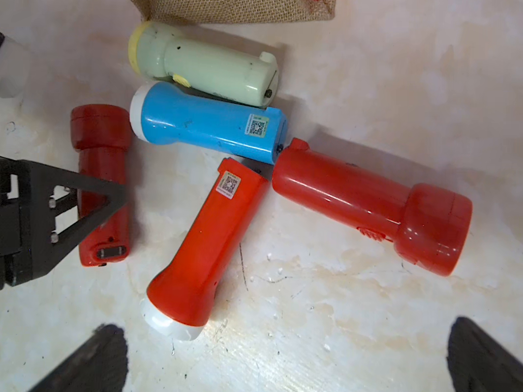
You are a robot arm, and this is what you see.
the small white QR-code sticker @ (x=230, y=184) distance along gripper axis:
13.9 cm.
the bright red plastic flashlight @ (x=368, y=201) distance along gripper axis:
10.6 cm.
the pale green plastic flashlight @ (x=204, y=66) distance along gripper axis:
19.3 cm.
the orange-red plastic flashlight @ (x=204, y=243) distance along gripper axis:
11.7 cm.
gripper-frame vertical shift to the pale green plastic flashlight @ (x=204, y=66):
Up by 3.0 cm.
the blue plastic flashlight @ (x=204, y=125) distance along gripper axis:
16.6 cm.
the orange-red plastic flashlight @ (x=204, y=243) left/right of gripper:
Left.
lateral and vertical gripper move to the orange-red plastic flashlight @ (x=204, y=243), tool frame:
Left by 5.8 cm / down by 6.7 cm.
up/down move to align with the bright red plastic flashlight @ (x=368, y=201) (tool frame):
Down by 2.7 cm.
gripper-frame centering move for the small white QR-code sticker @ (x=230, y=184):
Left by 4.1 cm / down by 3.6 cm.
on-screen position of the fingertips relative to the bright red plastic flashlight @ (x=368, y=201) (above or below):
Below.
